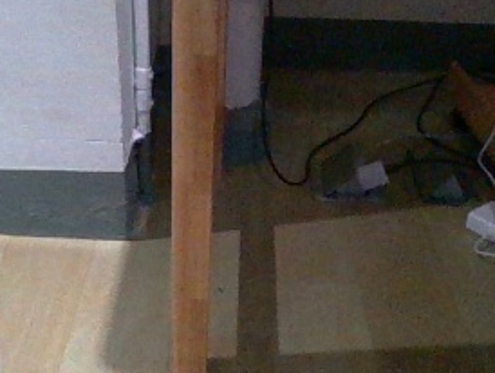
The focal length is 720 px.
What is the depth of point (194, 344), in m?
0.709
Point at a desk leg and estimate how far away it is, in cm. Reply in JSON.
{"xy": [201, 67], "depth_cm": 59.5}
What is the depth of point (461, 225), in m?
1.059
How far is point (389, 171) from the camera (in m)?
1.191
